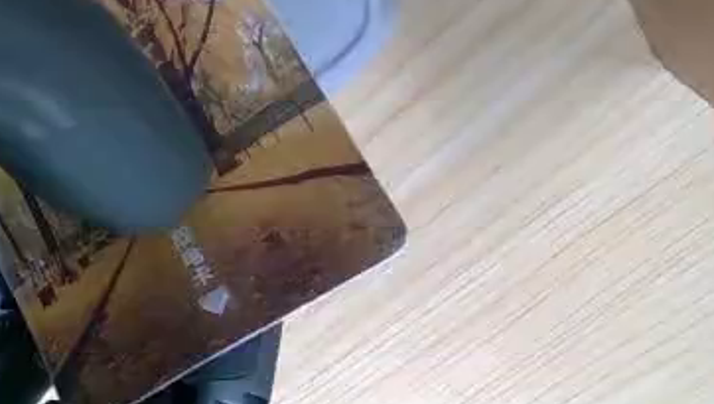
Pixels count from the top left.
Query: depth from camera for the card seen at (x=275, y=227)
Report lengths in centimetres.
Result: 11.3 centimetres
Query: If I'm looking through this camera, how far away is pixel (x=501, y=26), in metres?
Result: 0.183 metres
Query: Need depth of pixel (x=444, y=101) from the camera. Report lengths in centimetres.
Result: 18.8 centimetres
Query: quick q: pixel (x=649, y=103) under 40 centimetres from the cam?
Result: Yes
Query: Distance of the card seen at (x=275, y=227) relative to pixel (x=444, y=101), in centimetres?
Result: 8.4 centimetres
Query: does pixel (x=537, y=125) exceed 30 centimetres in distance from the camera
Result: No
